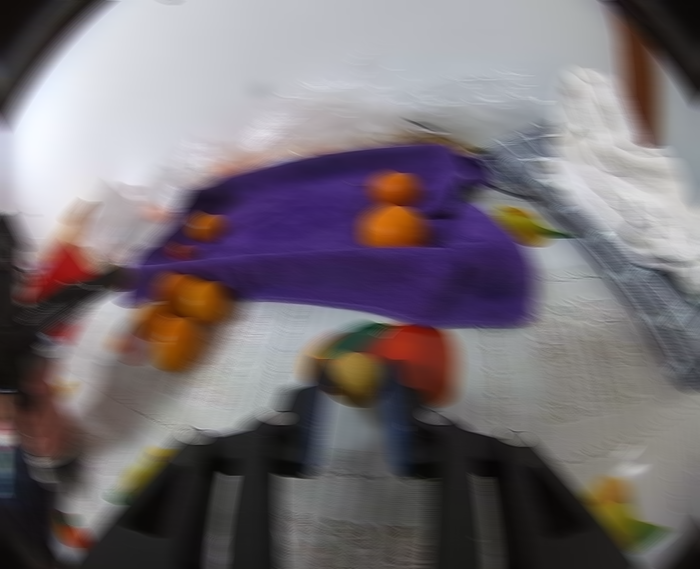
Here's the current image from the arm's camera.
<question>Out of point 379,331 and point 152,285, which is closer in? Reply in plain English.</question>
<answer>It's point 379,331.</answer>
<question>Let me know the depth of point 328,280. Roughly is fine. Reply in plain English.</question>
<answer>16 cm, roughly.</answer>
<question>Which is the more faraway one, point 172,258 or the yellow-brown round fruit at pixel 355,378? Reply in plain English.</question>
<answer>Point 172,258 lies farther out.</answer>
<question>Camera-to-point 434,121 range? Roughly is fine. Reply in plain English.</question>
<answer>Estimated at 27 cm.</answer>
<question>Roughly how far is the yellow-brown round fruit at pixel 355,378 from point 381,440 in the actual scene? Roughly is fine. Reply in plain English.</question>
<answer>~4 cm</answer>
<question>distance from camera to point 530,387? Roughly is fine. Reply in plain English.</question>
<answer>It's 11 cm away.</answer>
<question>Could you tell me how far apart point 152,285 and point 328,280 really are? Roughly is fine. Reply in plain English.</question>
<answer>Around 20 cm.</answer>
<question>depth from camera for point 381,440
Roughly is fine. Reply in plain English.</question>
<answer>I'd say 11 cm.</answer>
